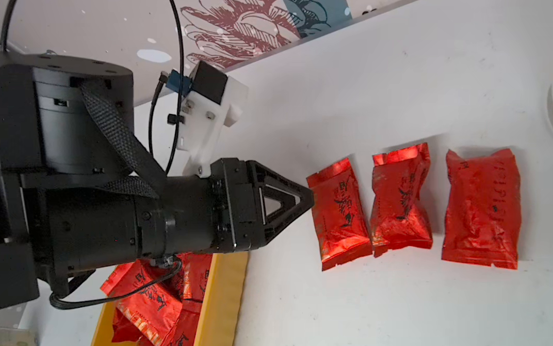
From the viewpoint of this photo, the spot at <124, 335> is sixteen inches away.
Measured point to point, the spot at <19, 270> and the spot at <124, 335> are ten inches apart.
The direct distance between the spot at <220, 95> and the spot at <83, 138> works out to five inches.
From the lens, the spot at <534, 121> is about twelve inches away.
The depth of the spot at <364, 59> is eighteen inches.
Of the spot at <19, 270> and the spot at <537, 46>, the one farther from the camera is the spot at <537, 46>.
